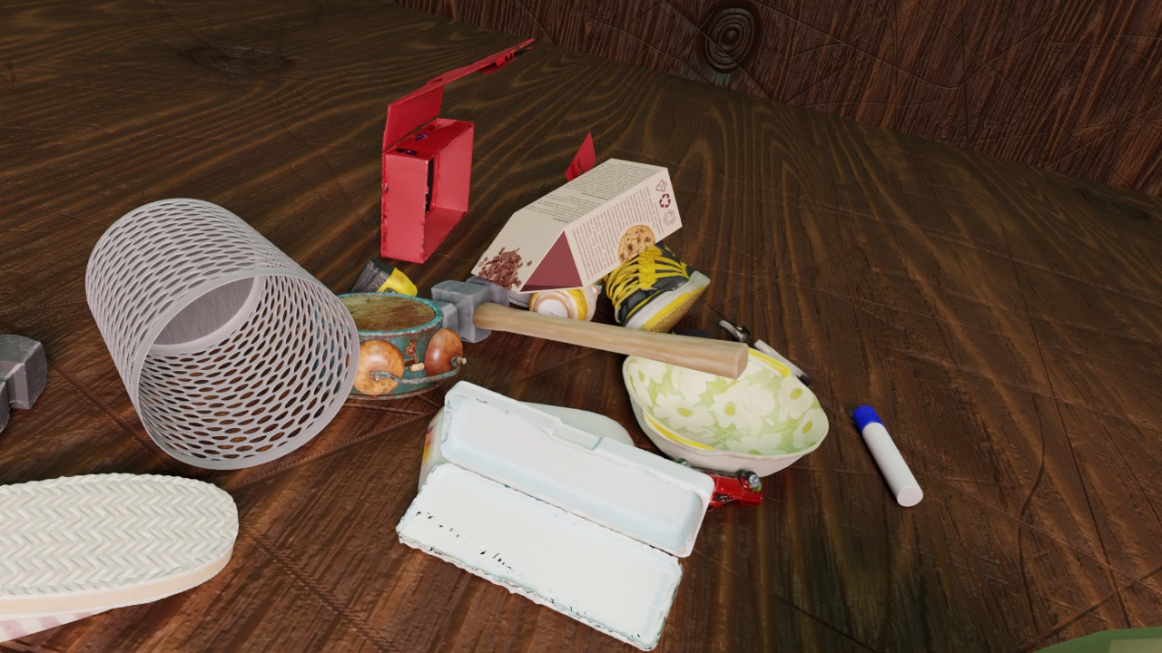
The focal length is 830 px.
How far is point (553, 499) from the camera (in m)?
0.534
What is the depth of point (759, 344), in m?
0.907
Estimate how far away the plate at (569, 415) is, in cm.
68.2
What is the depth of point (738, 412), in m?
0.738
